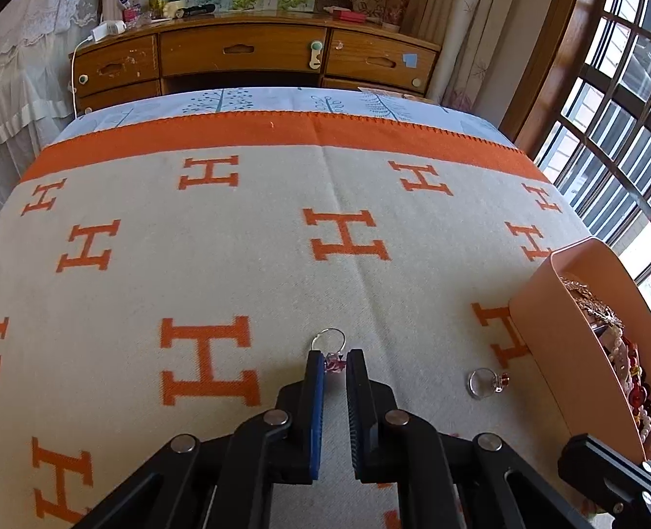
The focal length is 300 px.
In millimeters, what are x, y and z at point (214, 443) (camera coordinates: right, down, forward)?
(-32, 51, 71)

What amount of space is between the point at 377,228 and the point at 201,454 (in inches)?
6.45

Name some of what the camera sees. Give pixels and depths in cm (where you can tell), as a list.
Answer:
- wooden dresser (254,53): 68.6 cm
- silver ring (331,338)
- pink tray (571,343): 12.0 cm
- red stone (486,381): 13.4 cm

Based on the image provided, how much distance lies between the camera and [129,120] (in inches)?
10.55

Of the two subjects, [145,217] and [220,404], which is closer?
[220,404]

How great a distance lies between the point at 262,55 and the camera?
2.279 ft

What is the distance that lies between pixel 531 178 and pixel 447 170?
15.2 centimetres

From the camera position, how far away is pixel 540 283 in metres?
0.139

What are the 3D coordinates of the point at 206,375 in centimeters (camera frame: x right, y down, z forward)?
(-5.3, 4.9, 12.0)

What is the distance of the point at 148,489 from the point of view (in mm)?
47

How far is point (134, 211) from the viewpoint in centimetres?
17.6

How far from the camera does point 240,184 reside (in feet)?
0.670

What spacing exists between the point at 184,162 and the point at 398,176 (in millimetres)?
177

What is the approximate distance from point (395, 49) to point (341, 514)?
984 millimetres

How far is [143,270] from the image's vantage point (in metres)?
0.148

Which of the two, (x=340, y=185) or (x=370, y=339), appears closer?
(x=370, y=339)

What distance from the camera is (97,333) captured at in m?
0.120
